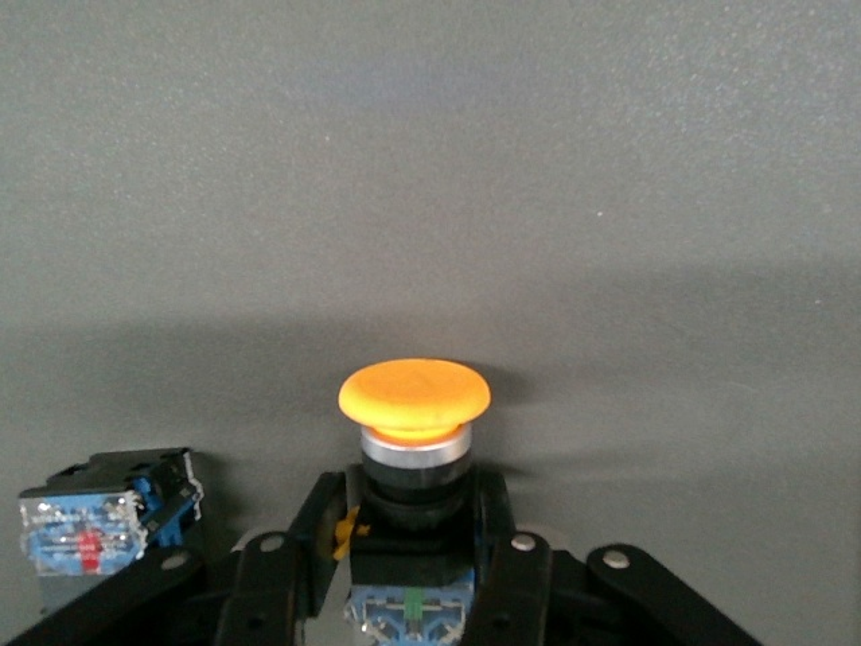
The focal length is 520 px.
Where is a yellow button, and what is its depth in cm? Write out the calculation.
Location: (413, 400)
Endpoints: (339, 401), (489, 401)
Apparent size = 489 - 339 = 150 px
Actual size ~ 3.9 cm
Depth = focal length * actual size / apparent size = 520 * 3.9 / 150 = 13.5 cm
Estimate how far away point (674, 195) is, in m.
0.14
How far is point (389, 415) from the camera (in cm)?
13.0
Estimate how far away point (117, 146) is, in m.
0.15
